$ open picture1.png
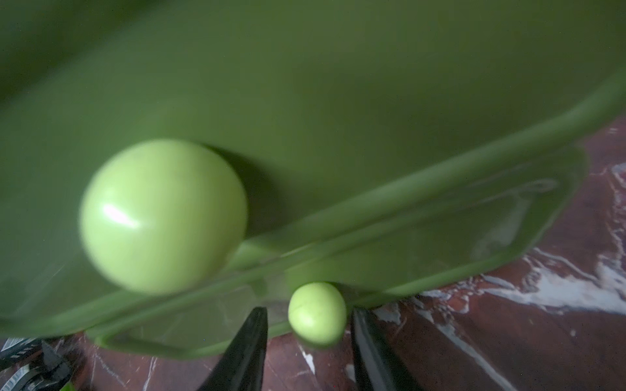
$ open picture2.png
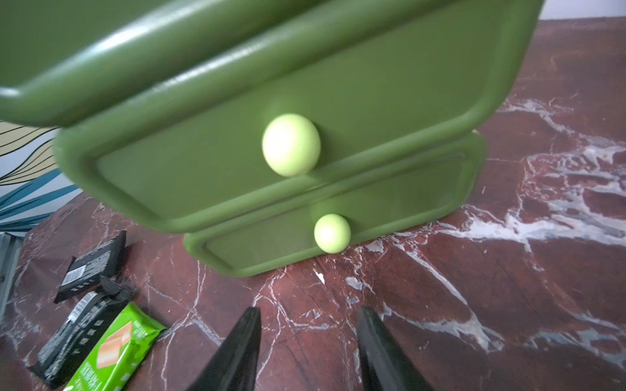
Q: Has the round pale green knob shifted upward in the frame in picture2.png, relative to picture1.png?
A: yes
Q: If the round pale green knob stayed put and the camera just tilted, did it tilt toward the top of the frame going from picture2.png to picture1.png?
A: yes
